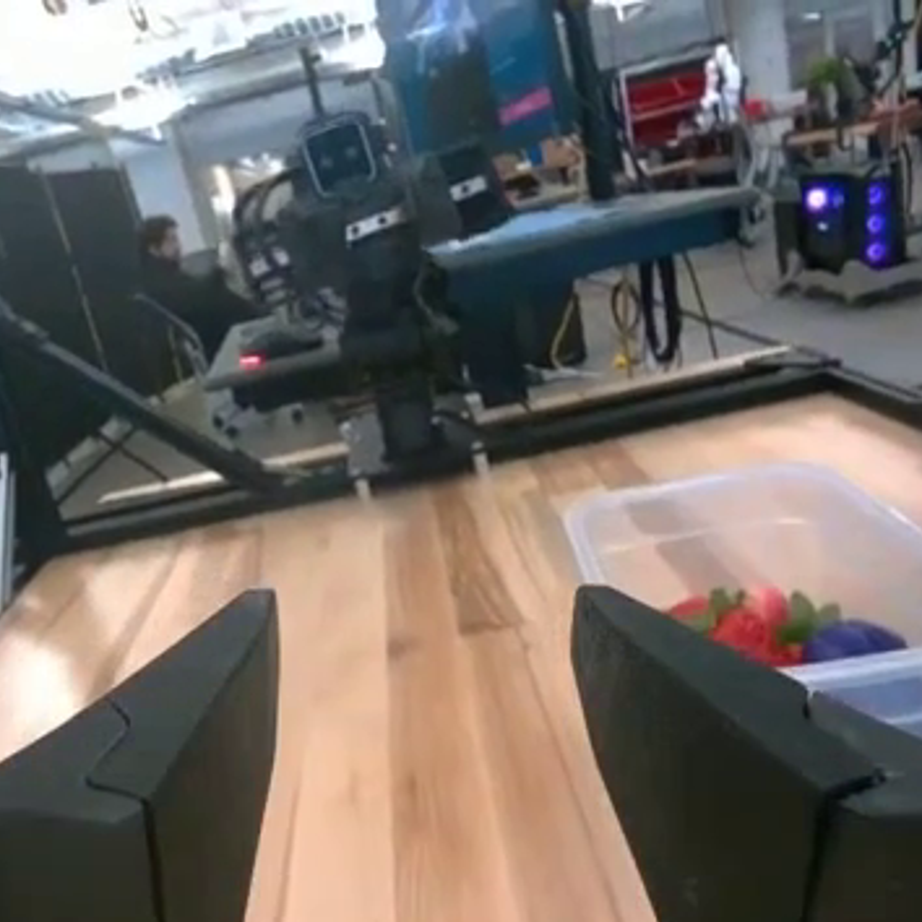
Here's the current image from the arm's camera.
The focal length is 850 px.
How far apart sideways are the gripper tips and the fruit, and in what direction? No need to be exact.
right 18 centimetres
Which direction, left or right, aligns the end effector with the tub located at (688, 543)?
right
how far do the fingers have to go forward to get to the tub
No need to be exact.
about 28 centimetres
Tool tip moves 10 centimetres along its heading. Still short of the fruit afterwards?
yes
